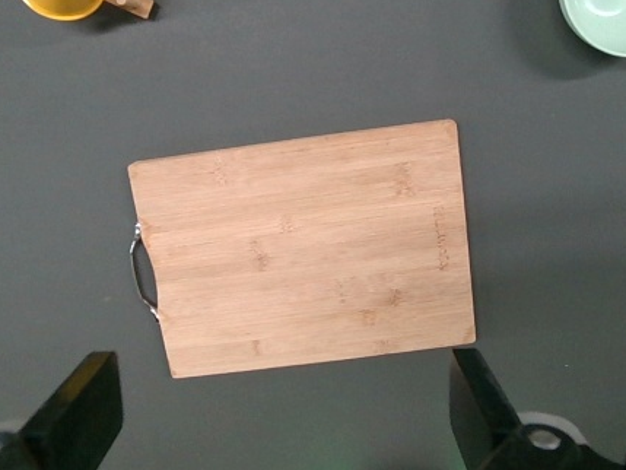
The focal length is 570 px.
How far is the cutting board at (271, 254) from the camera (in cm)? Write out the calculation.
True size: about 32.8 cm
Opposite edges: (152, 270), (468, 230)
Apparent size = sqrt((468 - 152)^2 + (270 - 230)^2) = 319 px
Depth = focal length * true size / apparent size = 570 * 32.8 / 319 = 58.6 cm
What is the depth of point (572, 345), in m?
0.609
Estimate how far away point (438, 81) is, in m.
0.558
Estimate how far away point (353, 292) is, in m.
0.589
